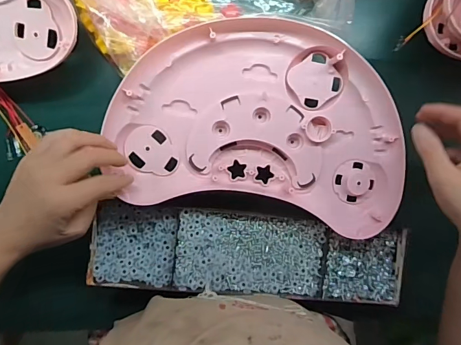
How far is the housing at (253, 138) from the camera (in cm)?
44.3
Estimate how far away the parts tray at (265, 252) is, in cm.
47.3
